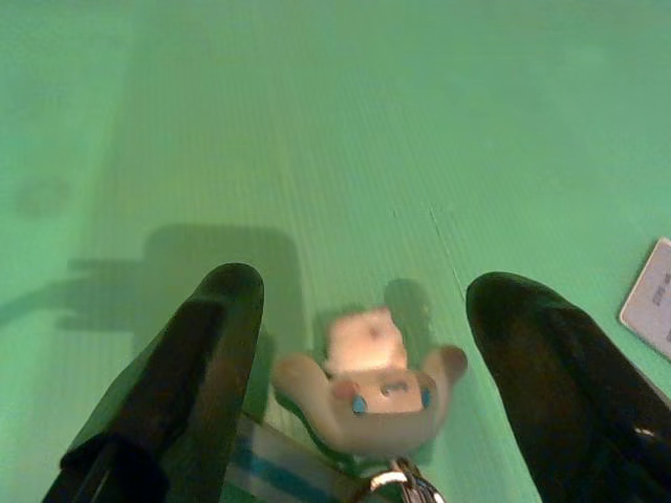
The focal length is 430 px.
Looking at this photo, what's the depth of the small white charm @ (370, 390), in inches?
4.3 inches from the camera.
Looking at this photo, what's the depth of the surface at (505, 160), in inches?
6.9 inches from the camera.
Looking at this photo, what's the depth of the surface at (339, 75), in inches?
7.3 inches from the camera.
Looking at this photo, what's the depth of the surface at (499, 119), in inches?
7.3 inches from the camera.
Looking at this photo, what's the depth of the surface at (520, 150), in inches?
7.1 inches from the camera.
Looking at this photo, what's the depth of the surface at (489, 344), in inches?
3.8 inches from the camera.
